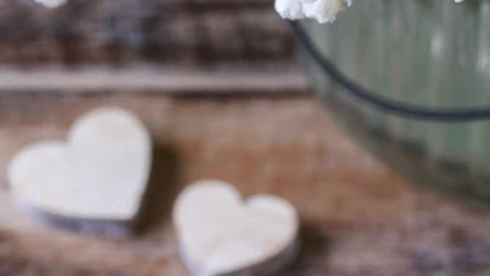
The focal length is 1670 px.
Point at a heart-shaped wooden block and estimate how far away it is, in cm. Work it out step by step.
Location: (88, 174)
Edge pixels: (16, 200), (150, 151)
Apparent span = √((150 - 16)² + (200 - 151)²) = 143 px
Real span ≈ 3.1 cm
Distance = focal length × real span / apparent span = 1670 × 3.1 / 143 = 36.2 cm
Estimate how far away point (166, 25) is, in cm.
40.2
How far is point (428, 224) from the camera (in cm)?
36.1
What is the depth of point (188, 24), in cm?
40.1
